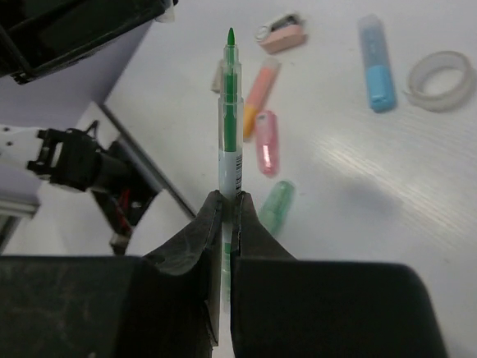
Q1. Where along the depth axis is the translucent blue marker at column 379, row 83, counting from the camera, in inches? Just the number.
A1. 13

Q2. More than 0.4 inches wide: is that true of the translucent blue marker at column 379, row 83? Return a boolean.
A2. true

